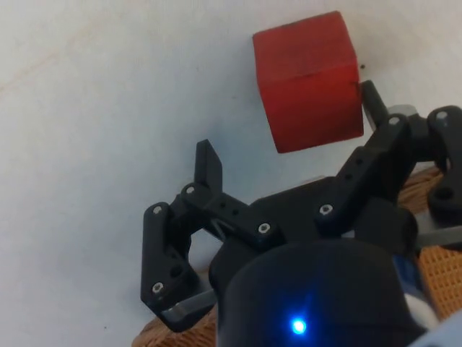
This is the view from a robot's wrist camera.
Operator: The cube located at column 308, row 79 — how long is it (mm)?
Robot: 67 mm
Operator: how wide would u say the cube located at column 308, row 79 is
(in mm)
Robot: 44 mm
